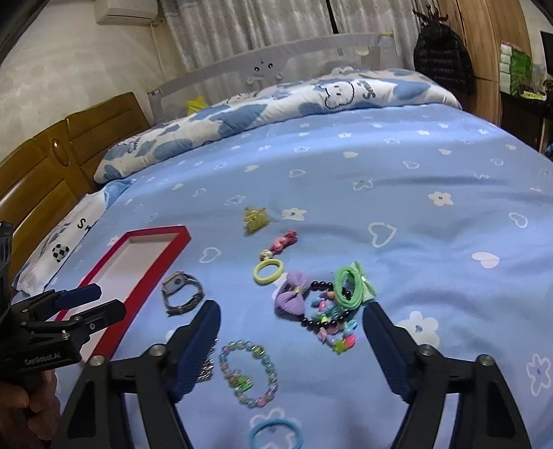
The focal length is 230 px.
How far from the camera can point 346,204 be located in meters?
0.343

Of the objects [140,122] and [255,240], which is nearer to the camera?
[255,240]

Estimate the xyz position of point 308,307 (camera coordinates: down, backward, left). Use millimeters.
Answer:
(81, -214, -31)

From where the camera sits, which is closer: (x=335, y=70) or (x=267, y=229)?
(x=267, y=229)

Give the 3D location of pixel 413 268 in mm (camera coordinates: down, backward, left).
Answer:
(44, -209, -144)

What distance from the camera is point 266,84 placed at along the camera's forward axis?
54.96 inches

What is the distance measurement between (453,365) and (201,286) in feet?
0.924

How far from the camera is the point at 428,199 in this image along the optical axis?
0.301 meters

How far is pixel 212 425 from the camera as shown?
13.0 centimetres

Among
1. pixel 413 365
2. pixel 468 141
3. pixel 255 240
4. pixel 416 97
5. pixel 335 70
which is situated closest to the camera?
pixel 413 365

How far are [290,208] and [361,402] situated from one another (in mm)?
298

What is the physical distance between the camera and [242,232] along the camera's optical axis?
0.358 metres

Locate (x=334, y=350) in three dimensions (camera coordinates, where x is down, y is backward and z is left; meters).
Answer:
(0.105, -0.168, -0.048)

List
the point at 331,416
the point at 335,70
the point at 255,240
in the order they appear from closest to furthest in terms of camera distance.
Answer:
the point at 331,416 < the point at 255,240 < the point at 335,70

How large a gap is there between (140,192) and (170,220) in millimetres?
388

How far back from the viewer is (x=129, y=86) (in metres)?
1.372

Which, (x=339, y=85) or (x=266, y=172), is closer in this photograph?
(x=266, y=172)

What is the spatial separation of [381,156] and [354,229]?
26.0 cm

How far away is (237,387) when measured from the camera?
0.526 ft

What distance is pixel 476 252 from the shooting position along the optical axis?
0.642 feet

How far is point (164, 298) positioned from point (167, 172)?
672 mm

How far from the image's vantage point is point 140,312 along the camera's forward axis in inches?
10.35

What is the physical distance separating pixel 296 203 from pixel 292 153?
24.9cm
